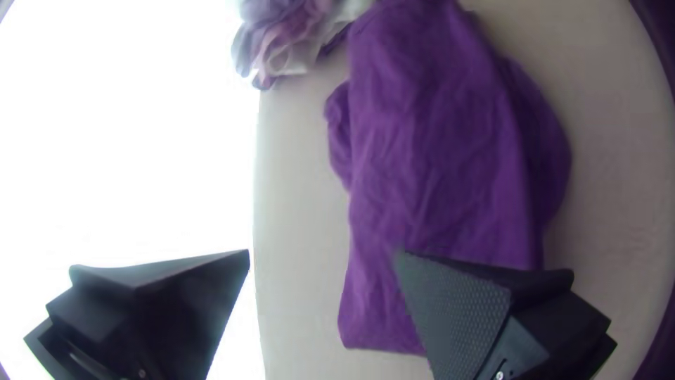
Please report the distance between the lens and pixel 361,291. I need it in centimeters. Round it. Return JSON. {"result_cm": 17}
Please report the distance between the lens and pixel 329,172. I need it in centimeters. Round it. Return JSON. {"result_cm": 29}
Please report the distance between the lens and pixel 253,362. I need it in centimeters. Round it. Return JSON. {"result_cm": 35}
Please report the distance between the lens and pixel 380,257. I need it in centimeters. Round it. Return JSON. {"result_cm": 16}
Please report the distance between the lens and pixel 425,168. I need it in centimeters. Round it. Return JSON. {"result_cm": 14}
